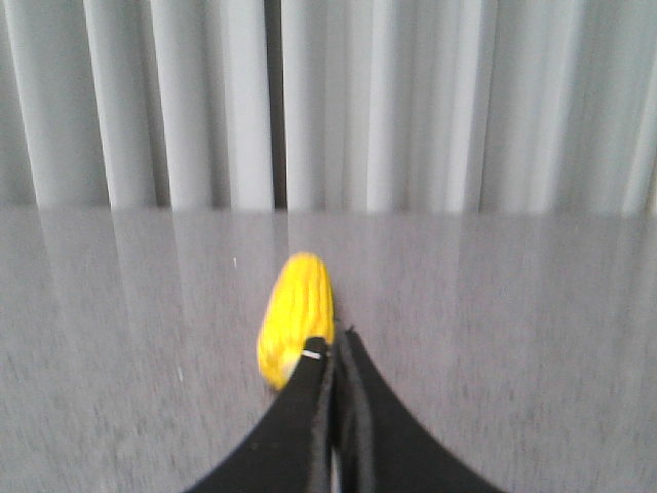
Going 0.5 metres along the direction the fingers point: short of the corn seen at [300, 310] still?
no
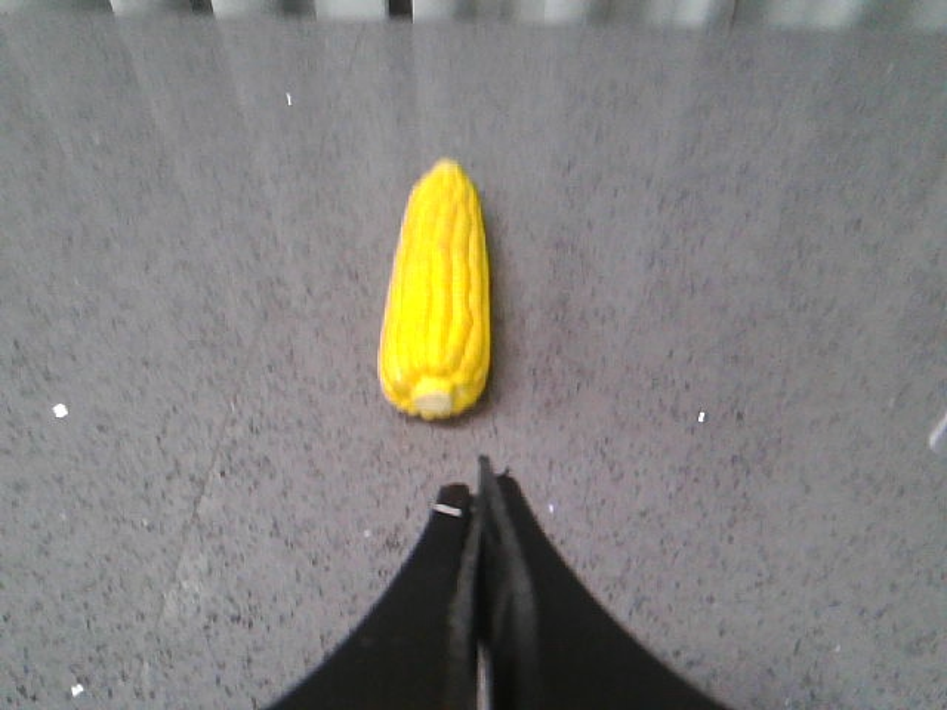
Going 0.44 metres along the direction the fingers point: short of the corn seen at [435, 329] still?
no
